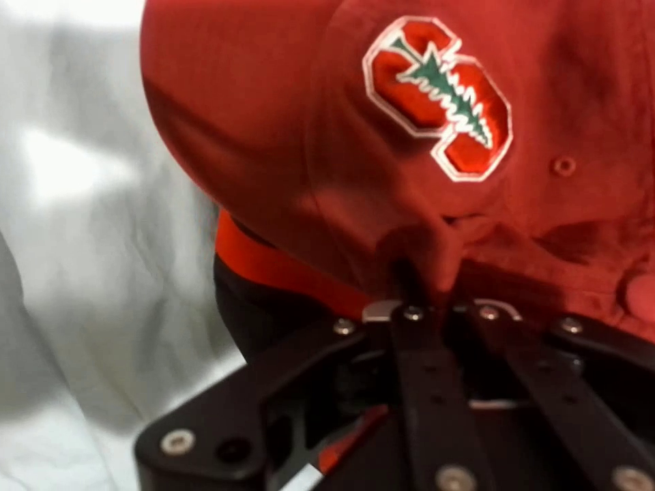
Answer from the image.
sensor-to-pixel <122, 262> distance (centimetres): 27
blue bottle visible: no
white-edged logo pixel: <414, 95>
